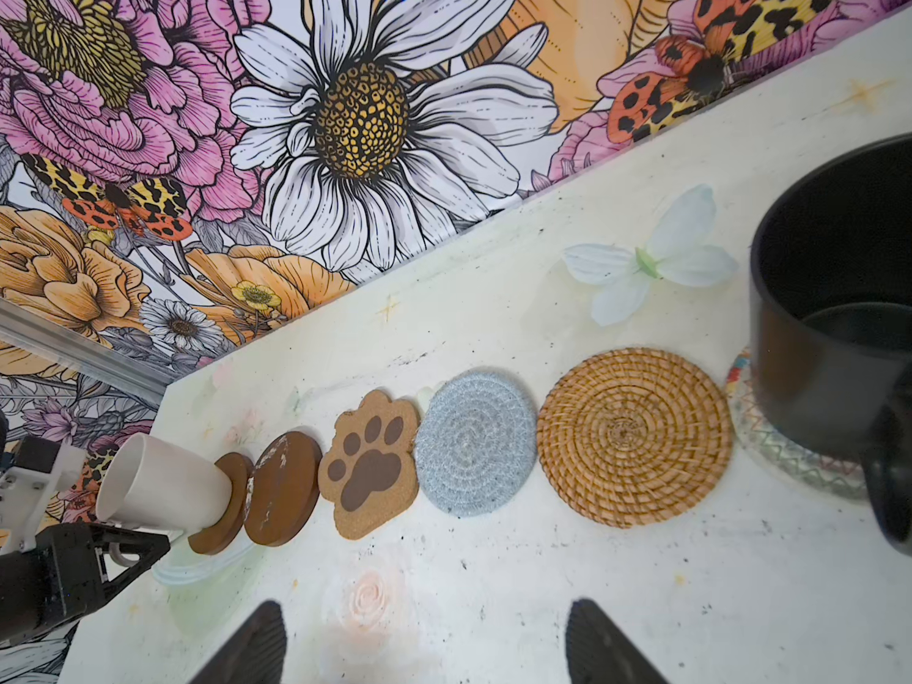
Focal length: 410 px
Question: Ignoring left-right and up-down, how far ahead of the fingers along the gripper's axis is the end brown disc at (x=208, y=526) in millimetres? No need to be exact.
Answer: Roughly 278 mm.

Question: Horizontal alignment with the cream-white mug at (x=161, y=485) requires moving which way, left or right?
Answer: Should be left.

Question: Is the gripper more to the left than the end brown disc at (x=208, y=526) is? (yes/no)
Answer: no

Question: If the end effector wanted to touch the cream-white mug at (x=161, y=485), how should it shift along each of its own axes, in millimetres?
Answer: It's 246 mm to the left, 165 mm down and 251 mm forward.

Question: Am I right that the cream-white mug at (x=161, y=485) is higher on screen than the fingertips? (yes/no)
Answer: Yes.

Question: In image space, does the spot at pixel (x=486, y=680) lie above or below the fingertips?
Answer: In the image, the spot at pixel (x=486, y=680) is below the fingertips.

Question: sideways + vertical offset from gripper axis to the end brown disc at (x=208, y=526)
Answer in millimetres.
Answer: To center the end brown disc at (x=208, y=526) on the tool axis, the gripper moves 232 mm to the left and 240 mm down.

